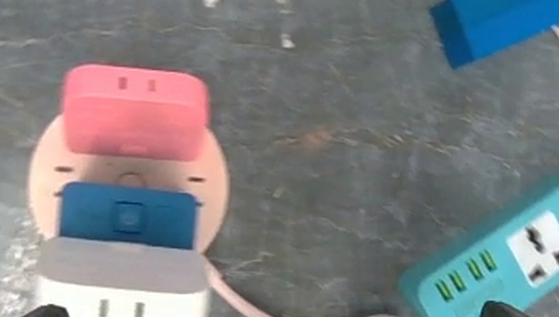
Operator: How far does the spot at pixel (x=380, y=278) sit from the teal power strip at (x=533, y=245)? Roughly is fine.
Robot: About 9cm.
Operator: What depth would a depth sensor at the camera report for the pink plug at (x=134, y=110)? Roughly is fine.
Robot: About 32cm.
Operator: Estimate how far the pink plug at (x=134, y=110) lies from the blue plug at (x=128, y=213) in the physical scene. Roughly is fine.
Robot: About 5cm.
